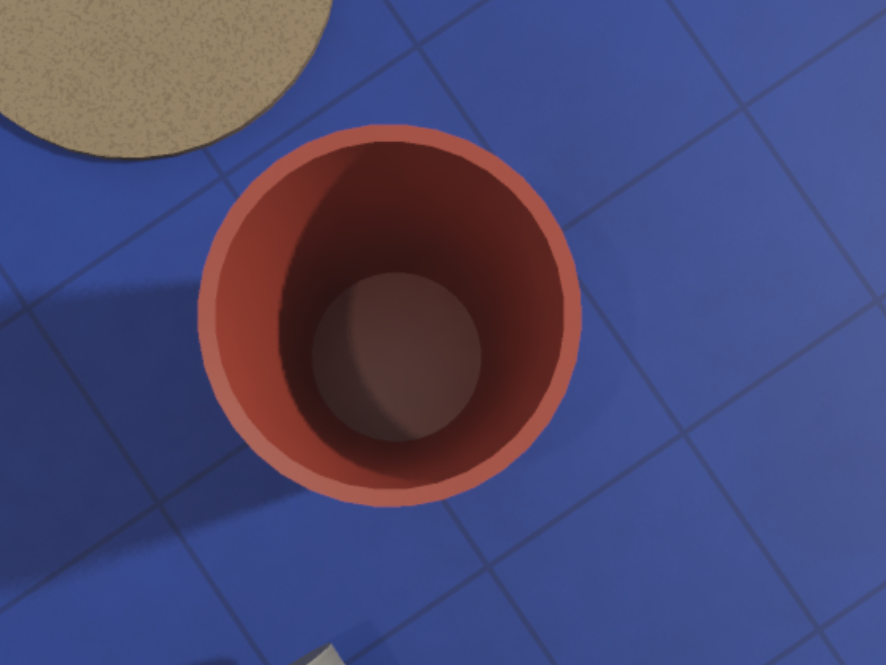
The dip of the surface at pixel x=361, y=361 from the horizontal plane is 0°.
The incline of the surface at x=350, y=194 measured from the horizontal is 84°.
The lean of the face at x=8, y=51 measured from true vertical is 90°.
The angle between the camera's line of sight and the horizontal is 85°.
